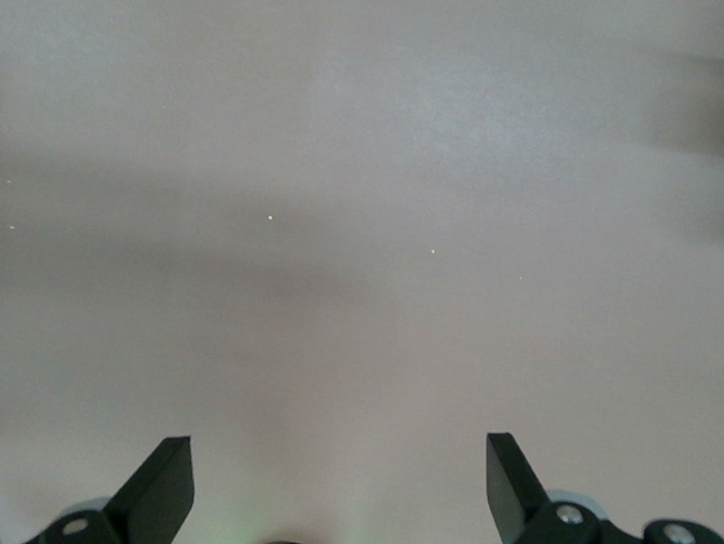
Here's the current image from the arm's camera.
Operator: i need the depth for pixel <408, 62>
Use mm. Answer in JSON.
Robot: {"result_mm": 551}
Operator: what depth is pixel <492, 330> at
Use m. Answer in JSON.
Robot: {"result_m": 0.625}
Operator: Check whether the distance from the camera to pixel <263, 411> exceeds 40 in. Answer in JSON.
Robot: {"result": false}
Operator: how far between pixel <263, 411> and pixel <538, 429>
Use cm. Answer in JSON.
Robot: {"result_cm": 36.4}
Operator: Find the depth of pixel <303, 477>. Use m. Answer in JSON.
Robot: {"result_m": 0.688}
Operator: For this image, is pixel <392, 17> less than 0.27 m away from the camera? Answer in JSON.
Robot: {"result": false}
